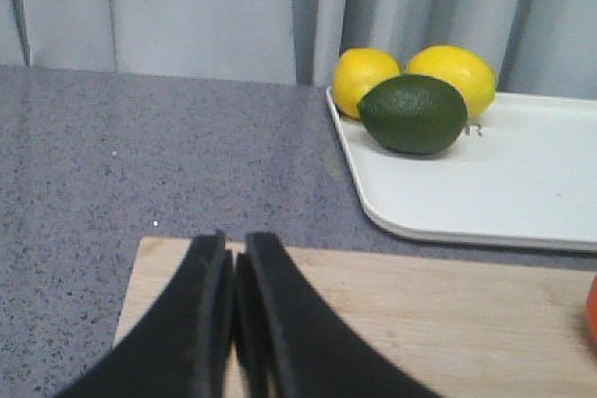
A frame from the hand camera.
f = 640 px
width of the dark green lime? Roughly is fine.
Around 8 centimeters, I'd say.

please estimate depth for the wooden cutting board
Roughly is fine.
Estimated at 33 centimeters.

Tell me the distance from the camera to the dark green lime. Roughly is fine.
Approximately 51 centimeters.

